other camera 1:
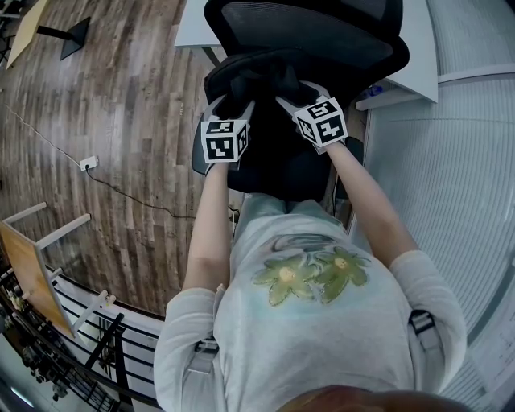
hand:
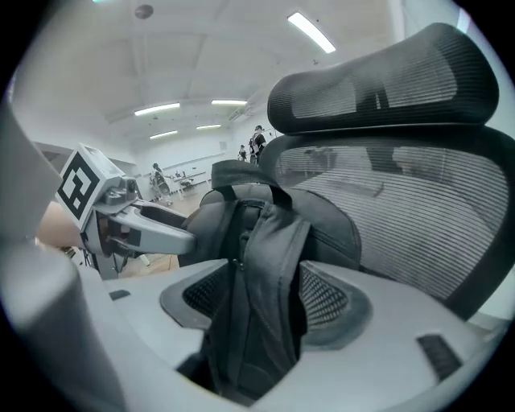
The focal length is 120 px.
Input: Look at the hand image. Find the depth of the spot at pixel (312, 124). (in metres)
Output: about 0.20 metres
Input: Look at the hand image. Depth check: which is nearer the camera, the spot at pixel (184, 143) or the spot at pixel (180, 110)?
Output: the spot at pixel (180, 110)
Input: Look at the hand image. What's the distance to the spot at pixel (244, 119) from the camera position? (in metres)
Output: about 4.99 metres
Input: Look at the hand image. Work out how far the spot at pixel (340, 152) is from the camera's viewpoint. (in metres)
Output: about 0.18 metres
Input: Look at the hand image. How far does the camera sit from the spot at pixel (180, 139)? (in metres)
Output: about 4.65 metres
